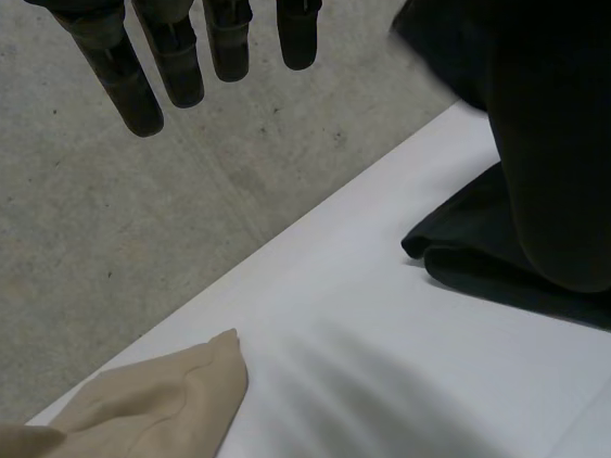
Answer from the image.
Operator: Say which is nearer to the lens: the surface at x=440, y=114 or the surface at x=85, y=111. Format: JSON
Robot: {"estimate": "surface at x=85, y=111"}
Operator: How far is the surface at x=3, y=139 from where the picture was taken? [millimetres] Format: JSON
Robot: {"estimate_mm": 541}
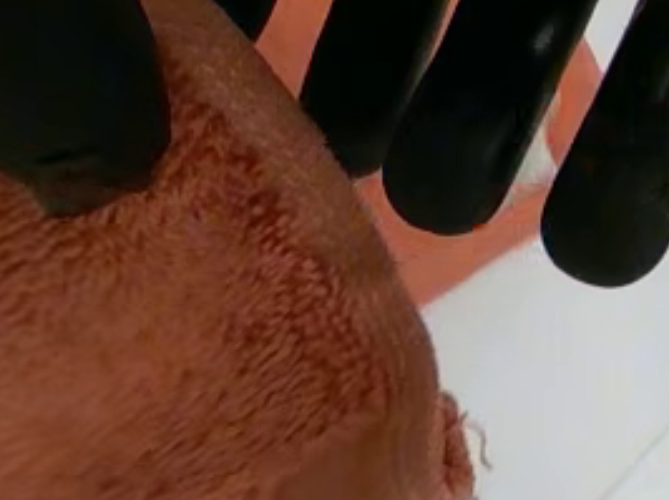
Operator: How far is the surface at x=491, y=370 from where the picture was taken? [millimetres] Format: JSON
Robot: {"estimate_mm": 311}
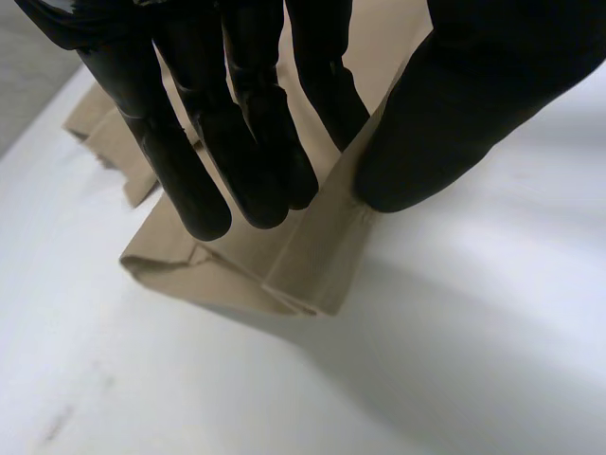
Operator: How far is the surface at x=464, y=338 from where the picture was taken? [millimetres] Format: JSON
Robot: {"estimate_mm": 179}
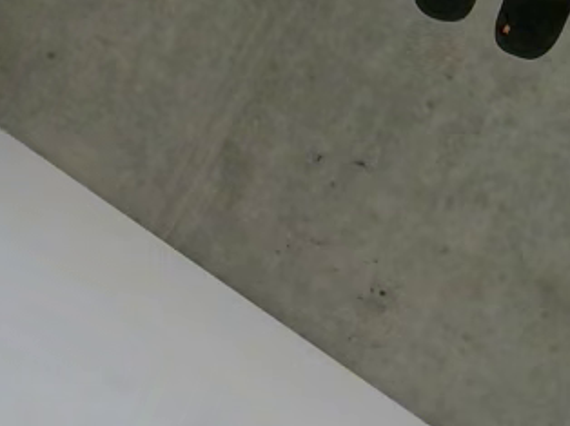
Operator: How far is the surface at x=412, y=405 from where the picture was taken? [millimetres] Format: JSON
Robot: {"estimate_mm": 650}
